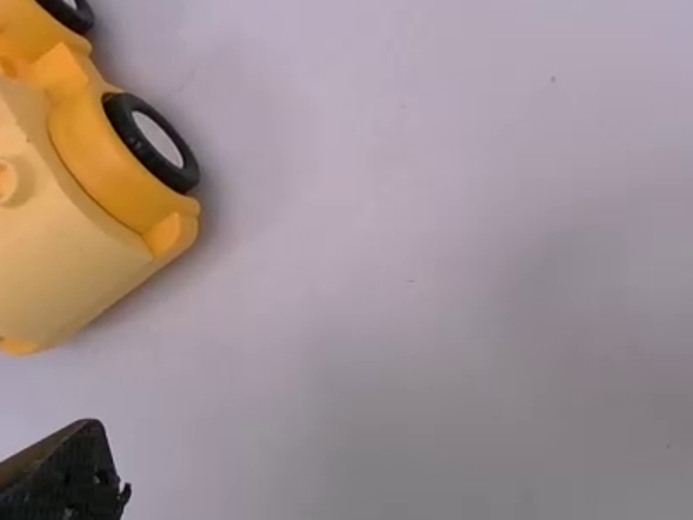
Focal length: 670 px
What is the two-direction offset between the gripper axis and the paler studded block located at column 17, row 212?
Jog 3.2 in to the left and 0.6 in up.
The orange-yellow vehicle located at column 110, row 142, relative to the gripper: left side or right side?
That's left.
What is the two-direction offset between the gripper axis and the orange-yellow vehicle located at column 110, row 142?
To line the gripper up with the orange-yellow vehicle located at column 110, row 142 in its own frame, it should move 2.6 in to the left and 1.0 in up.
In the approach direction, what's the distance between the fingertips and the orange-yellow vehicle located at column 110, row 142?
Around 2.3 in to go.
